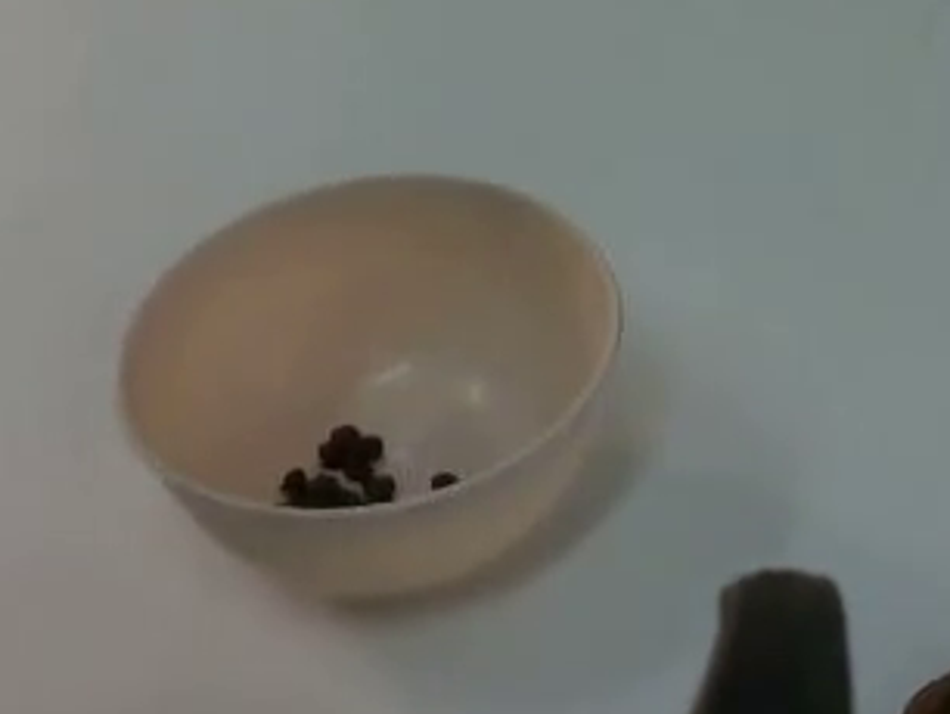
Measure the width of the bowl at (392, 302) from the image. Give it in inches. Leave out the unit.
5.6

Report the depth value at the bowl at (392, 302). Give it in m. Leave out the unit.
0.612

